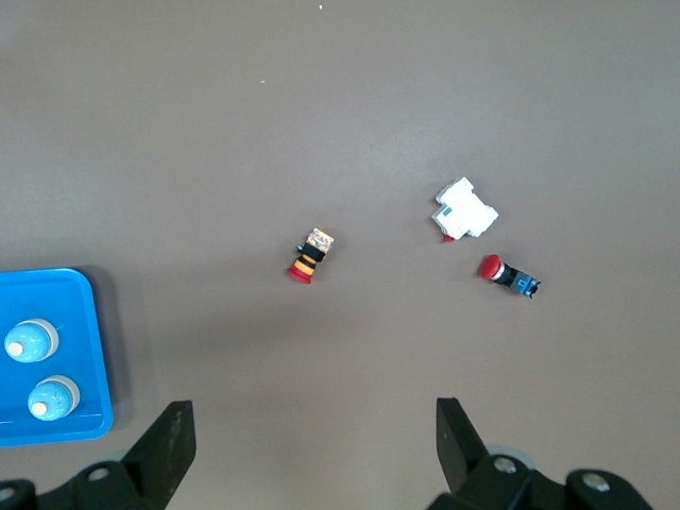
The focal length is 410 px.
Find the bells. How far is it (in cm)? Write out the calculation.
Position in the image: (27, 341)
Edges: (26, 320), (36, 361)
Apparent size = √((36 - 26)² + (361 - 320)²) = 42 px
Physical size ≈ 6.2 cm
Distance = focal length × physical size / apparent size = 410 × 6.2 / 42 = 60.5 cm
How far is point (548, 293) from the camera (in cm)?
61.8
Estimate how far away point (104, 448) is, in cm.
65.2
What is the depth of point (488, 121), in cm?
58.3
